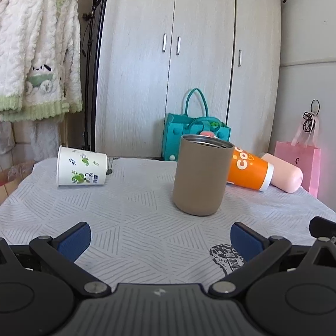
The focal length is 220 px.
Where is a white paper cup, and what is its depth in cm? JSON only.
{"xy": [81, 170], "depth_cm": 32.3}
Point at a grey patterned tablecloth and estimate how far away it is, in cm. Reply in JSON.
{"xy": [126, 214], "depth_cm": 28.8}
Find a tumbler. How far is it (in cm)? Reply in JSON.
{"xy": [199, 175], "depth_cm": 27.7}
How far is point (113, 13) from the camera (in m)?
0.831
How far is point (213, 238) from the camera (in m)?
0.256
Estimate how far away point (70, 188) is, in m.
0.338
